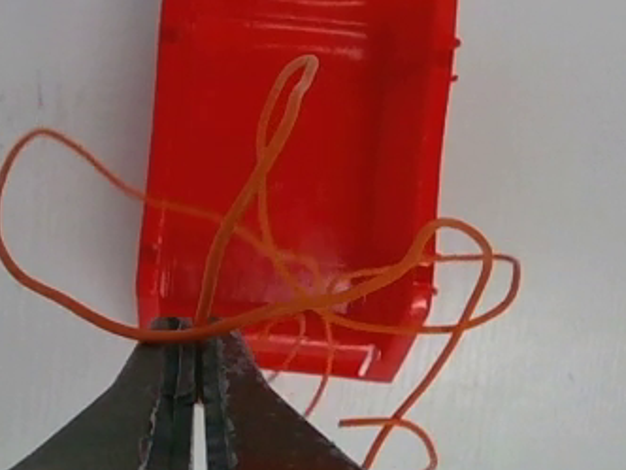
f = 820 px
the surface at column 212, row 78 range from camera: 40.3 cm
camera-to-surface at column 306, row 250 distance: 41.2 cm
lens-to-surface at column 27, row 167 distance: 39.8 cm
the surface at column 310, row 74 distance from lens: 40.6 cm
real distance the surface at column 315, row 212 to the surface at column 212, row 78: 8.4 cm
distance from the surface at column 423, row 397 to the surface at column 306, row 250: 9.6 cm
